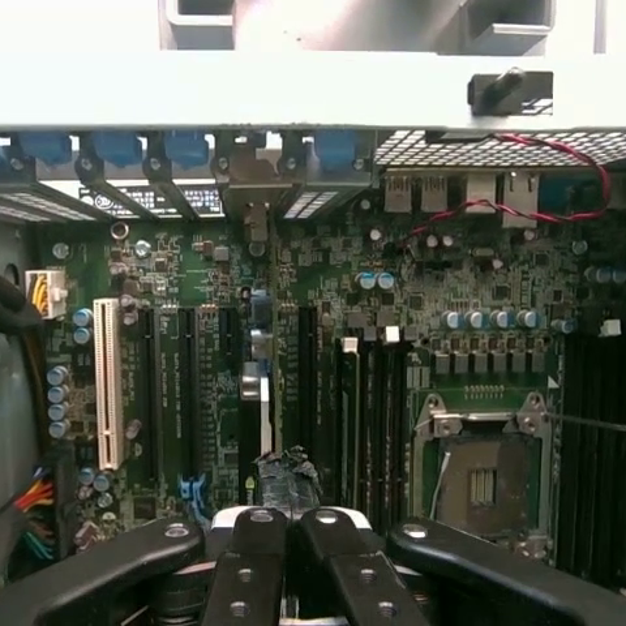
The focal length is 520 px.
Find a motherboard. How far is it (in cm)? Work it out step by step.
Position in the image: (218, 342)
Edges: (47, 356), (565, 367)
Size in the image = sqrt((565 - 47)^2 + (367 - 356)^2) = 518 px
Physical size ≈ 27.6 cm
Depth = focal length * physical size / size in the image = 520 * 27.6 / 518 = 27.7 cm
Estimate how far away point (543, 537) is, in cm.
28.1
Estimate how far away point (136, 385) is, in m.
0.269
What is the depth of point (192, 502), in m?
0.270
